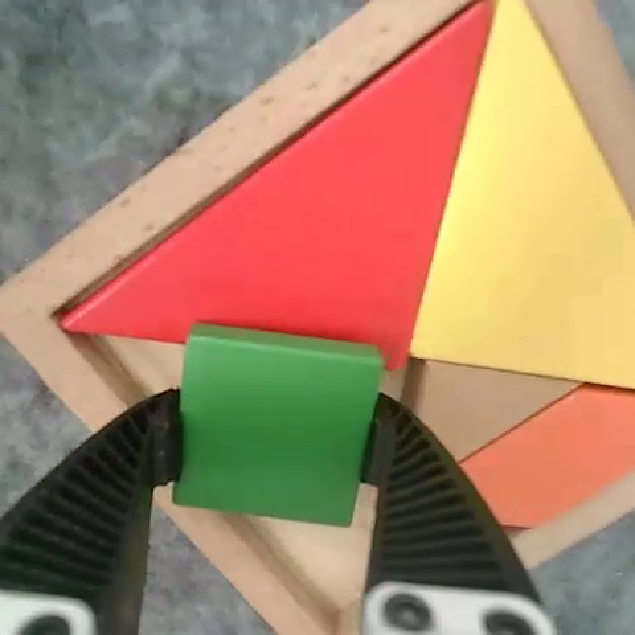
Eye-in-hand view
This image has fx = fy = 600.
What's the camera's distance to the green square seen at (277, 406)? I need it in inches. 4 inches.
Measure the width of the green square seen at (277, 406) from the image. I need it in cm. 4 centimetres.
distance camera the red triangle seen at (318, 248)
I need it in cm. 13 centimetres.
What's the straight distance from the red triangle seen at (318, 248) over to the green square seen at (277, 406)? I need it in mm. 35 millimetres.
